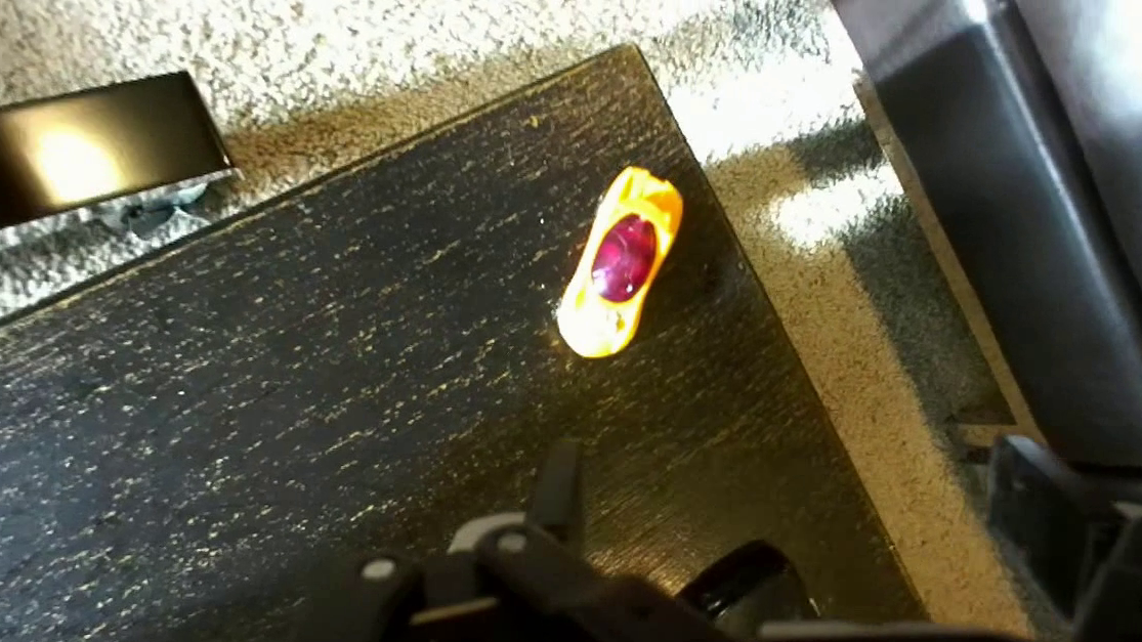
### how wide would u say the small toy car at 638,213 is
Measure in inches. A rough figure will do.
Probably around 1 in.

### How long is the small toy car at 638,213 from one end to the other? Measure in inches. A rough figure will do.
Looks like 3 in.

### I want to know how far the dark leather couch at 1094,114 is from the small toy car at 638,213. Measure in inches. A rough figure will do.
That's roughly 16 in.

